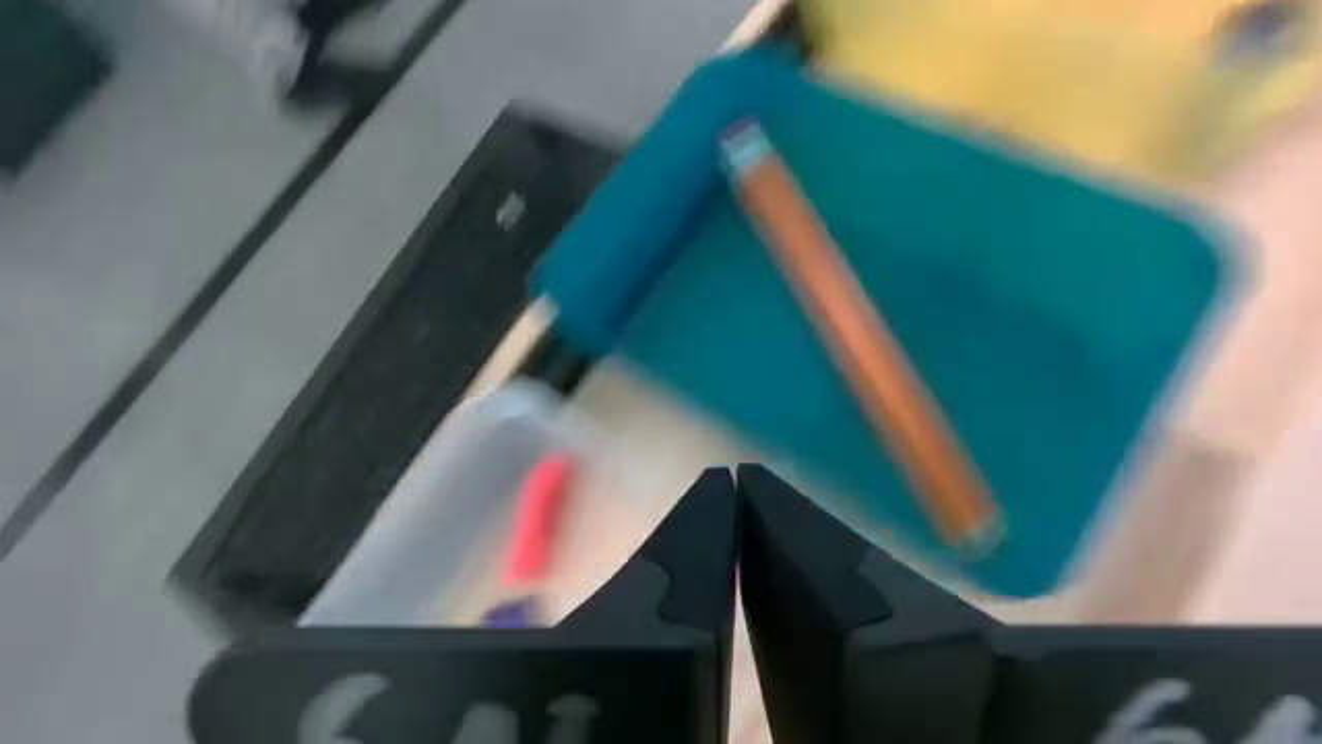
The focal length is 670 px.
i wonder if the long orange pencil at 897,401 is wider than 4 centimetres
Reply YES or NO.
NO

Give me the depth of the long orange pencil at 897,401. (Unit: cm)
about 23.9 centimetres

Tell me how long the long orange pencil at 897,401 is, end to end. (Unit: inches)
about 7.2 inches

